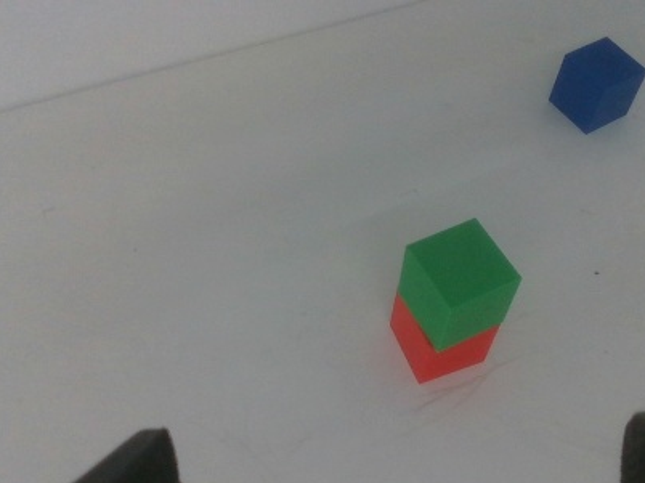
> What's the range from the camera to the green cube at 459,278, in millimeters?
It's roughly 406 millimeters from the lens.
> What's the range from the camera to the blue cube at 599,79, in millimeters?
It's roughly 598 millimeters from the lens.
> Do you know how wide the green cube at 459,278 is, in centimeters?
6.6 centimeters, roughly.
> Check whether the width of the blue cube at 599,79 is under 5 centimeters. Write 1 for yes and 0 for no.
0
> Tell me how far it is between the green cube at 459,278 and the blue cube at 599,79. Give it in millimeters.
It's about 287 millimeters.
